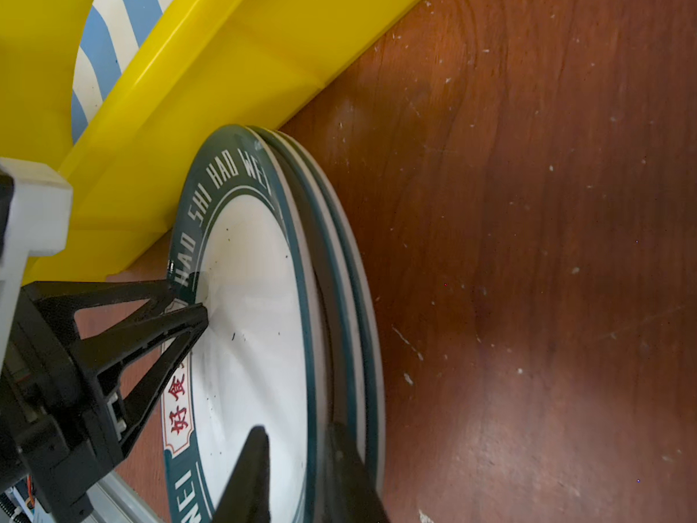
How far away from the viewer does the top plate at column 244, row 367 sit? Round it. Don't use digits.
Eight inches.
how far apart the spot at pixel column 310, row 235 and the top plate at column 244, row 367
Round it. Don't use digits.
Four inches.
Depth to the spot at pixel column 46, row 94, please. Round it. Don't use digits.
Twelve inches.
